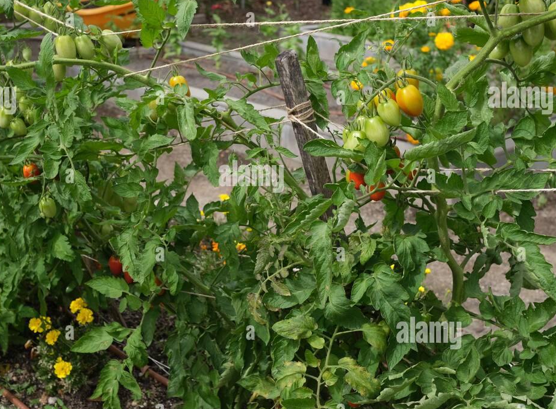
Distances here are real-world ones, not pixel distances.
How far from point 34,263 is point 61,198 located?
0.32 m

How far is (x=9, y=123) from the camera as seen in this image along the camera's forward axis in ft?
6.87

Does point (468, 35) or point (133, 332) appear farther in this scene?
point (133, 332)

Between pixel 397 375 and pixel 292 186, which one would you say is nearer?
pixel 397 375

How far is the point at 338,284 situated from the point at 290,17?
712 cm

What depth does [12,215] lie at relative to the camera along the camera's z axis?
7.13ft

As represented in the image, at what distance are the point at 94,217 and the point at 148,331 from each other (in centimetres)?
39

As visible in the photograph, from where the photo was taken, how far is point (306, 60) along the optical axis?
6.60ft

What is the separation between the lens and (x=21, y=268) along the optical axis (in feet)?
7.30

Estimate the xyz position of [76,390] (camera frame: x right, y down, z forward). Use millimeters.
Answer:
(-716, 660, 2518)

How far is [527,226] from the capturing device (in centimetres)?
179

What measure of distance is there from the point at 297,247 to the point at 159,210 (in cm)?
39

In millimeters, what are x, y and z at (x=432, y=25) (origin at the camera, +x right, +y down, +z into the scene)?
(851, -985, 3971)

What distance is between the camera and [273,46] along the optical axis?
188 cm

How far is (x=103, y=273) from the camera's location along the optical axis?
7.38 ft

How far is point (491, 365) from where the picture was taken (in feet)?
6.13

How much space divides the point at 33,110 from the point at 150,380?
1.10m

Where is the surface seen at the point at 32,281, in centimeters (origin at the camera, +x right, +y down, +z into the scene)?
(-89, 28, 257)

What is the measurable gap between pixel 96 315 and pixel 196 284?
880mm

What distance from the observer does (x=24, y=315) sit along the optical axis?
2416mm

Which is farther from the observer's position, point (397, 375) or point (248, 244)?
point (248, 244)
